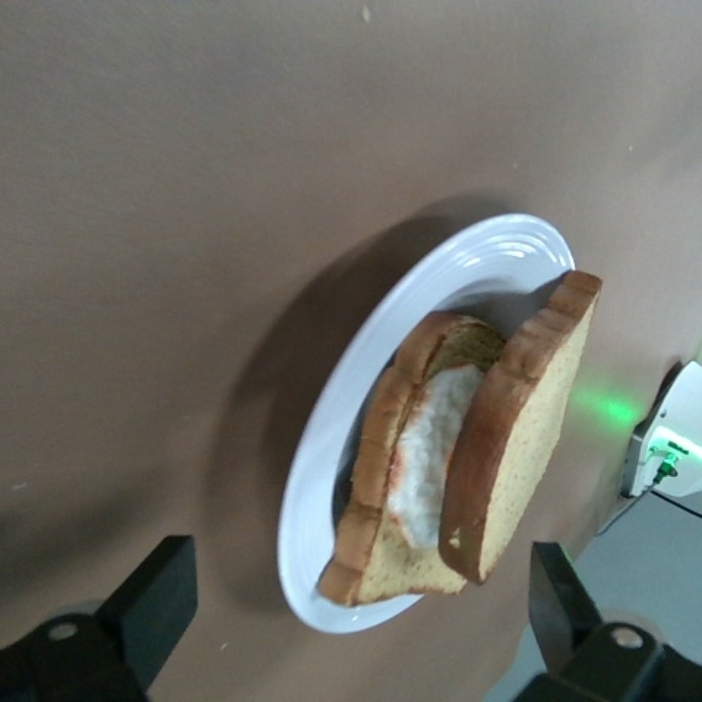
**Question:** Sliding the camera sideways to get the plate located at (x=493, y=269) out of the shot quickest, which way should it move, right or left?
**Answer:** Left

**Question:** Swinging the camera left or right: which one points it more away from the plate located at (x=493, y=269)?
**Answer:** Left

